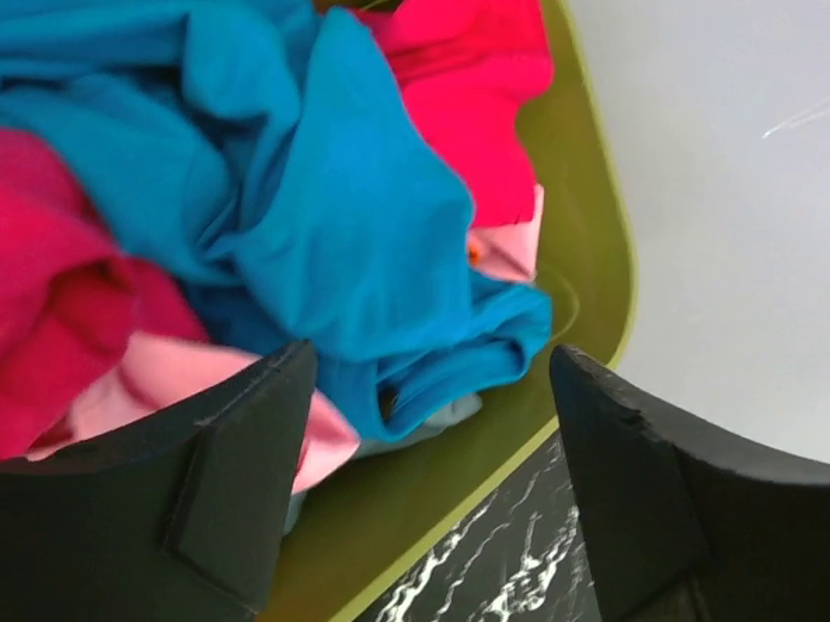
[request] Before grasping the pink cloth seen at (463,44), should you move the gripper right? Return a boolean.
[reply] True
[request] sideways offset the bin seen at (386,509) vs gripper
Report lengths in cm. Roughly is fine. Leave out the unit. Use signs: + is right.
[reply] -2
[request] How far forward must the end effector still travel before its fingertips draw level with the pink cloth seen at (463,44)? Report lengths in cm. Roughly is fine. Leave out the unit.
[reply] 25
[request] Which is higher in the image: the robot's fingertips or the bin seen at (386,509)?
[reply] The robot's fingertips
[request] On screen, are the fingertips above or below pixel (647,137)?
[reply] Below
